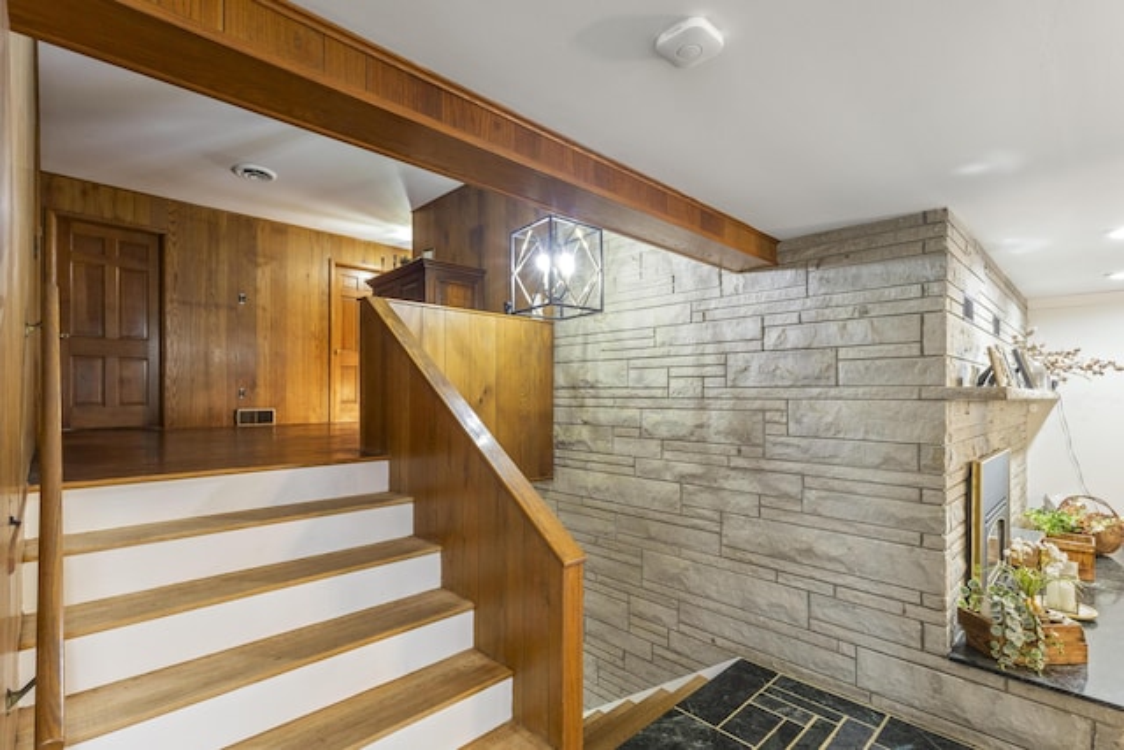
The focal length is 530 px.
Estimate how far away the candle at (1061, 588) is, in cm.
272.3
